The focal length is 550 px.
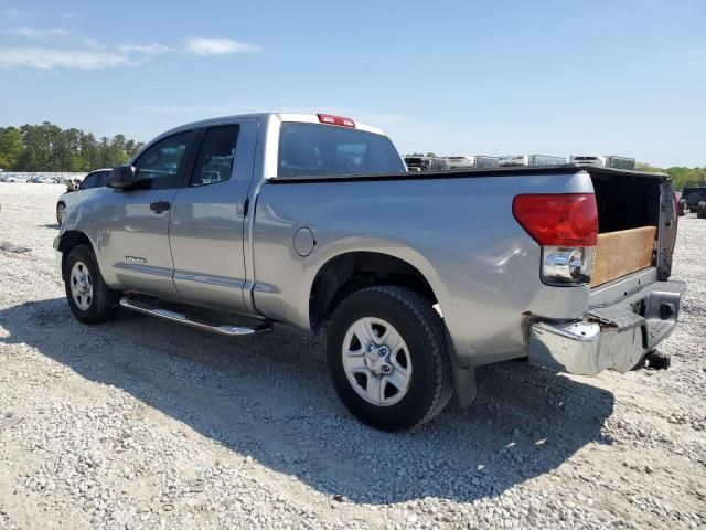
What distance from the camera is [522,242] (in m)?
2.67

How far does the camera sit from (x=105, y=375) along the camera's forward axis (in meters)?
4.23

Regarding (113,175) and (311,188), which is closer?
(311,188)

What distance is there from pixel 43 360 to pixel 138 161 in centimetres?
192

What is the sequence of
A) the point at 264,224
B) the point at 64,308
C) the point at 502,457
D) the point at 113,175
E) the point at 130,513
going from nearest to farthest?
the point at 130,513
the point at 502,457
the point at 264,224
the point at 113,175
the point at 64,308

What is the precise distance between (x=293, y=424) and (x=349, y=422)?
35cm

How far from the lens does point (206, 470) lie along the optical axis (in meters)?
2.91

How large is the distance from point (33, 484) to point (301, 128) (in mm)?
2970

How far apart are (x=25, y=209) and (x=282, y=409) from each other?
2442 centimetres

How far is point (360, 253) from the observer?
353cm

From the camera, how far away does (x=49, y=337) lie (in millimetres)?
5215

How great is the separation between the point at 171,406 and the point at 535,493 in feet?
7.67

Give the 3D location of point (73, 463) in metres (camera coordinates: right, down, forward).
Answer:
(-1.50, 1.06, 2.95)

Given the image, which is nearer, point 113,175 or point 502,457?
point 502,457

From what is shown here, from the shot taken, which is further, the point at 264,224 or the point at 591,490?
the point at 264,224

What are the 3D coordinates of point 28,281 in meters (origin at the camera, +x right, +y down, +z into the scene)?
(-4.57, 0.22, 7.75)

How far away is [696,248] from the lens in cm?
1355

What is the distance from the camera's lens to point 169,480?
2812 millimetres

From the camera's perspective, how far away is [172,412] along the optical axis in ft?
11.9

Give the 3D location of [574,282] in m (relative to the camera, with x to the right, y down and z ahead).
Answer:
(1.07, 0.08, 2.66)

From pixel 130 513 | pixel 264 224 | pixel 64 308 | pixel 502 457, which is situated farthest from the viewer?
pixel 64 308

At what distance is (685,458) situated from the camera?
3.11 m

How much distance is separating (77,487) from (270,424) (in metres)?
1.12
